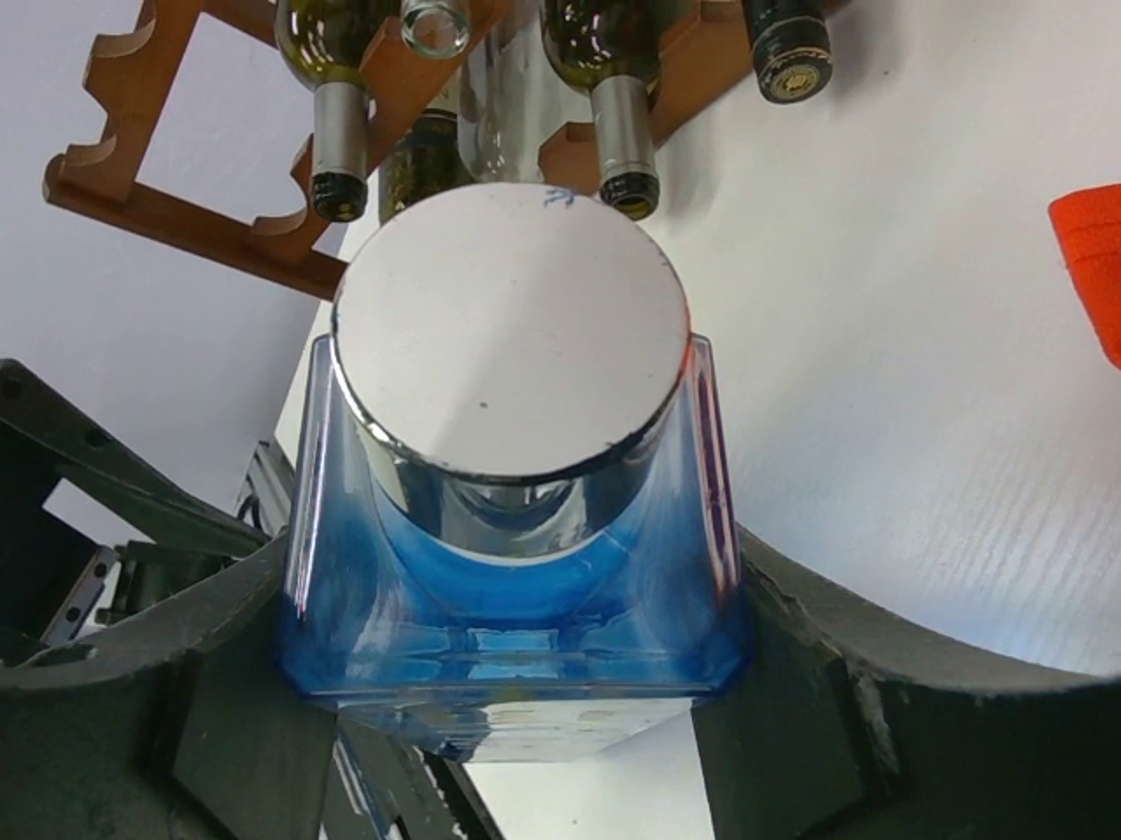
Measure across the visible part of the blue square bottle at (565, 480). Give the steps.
Actual span ≈ 5.7 cm
Edge pixels: (299, 449), (727, 500)
Span in pixels = √((727 − 299)² + (500 − 449)²) = 431 px
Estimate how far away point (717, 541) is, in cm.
9.6
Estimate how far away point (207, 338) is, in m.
0.859
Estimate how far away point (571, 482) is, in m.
0.073
